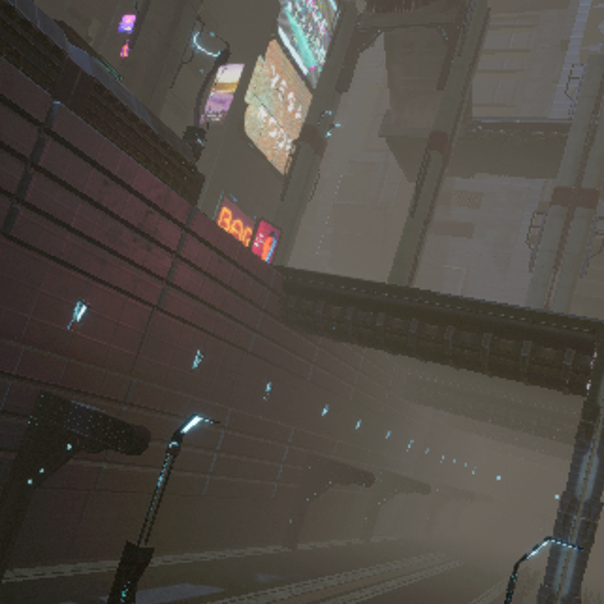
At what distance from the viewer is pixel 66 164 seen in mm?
15321

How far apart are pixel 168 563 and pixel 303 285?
1193 cm

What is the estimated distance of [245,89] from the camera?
38142mm

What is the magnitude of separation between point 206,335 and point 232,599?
9.07m

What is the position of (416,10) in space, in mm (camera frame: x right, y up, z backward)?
(6199, 15898, -34153)

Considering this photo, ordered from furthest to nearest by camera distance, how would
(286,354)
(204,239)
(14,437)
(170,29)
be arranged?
1. (286,354)
2. (170,29)
3. (204,239)
4. (14,437)

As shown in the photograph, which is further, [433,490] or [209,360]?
[433,490]

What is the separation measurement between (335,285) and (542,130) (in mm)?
19854

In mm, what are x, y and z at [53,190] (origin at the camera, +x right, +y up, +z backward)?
(-6327, 2784, -15095)

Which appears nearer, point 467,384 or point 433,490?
point 467,384

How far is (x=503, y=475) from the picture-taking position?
244 feet

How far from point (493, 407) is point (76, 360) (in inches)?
1193

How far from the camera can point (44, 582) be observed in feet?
51.5

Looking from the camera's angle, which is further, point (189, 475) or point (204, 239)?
point (189, 475)

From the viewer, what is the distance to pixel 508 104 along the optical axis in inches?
2197

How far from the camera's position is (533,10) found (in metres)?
58.0

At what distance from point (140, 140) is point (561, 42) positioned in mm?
46813

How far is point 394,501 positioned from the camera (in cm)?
4611

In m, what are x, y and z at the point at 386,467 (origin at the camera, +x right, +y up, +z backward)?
(6.07, -12.14, -43.67)

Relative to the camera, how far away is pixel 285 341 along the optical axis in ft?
88.1

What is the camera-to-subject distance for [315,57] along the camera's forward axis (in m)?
44.2

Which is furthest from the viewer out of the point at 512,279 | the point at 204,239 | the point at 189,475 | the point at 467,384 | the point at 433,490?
the point at 433,490

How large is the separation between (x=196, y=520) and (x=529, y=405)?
24.3 metres
